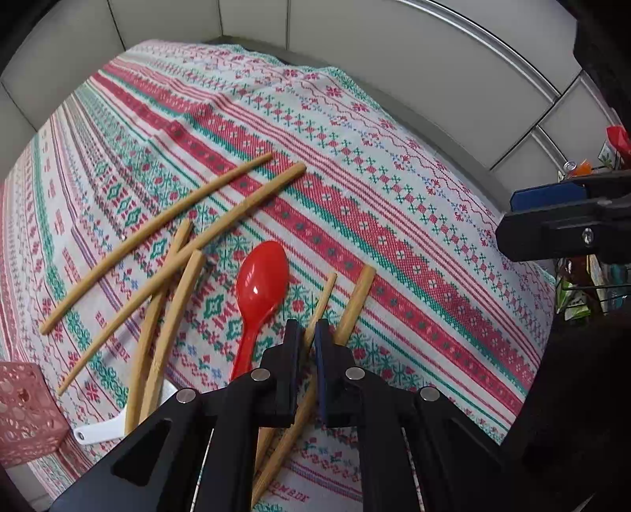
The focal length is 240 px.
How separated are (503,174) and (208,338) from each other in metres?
0.710

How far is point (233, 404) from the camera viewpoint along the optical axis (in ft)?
0.211

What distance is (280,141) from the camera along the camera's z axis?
15.8 cm

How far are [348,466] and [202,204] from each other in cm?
19.1

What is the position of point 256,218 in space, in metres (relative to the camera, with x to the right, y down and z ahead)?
(-0.032, -0.029, 0.143)

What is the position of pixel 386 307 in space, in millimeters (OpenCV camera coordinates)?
(46, 25, 137)

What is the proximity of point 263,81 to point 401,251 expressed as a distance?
194 millimetres

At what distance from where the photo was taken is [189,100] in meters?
0.172

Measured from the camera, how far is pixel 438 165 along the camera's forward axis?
168 mm

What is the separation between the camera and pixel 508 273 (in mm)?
151

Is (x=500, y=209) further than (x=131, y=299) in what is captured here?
Yes

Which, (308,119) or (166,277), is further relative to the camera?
(308,119)

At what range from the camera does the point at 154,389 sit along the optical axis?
102 mm

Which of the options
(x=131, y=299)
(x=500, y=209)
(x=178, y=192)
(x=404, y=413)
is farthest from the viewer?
(x=500, y=209)

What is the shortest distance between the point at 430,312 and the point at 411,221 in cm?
6.2

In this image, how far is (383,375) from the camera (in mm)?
127

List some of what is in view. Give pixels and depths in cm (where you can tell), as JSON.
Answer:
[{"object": "red spoon", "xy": [260, 292], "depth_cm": 12.6}, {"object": "tablecloth", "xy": [394, 197], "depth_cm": 15.6}, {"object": "pink perforated basket", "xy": [28, 414]}, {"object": "white utensil", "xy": [107, 431]}]

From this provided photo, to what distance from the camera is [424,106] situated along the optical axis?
1.583ft
